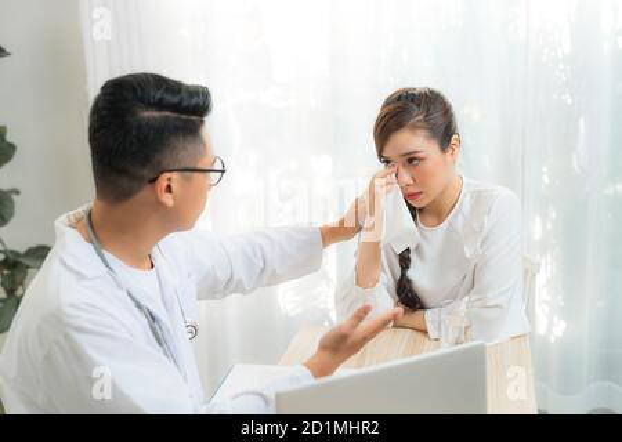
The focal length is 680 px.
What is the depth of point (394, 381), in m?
0.886
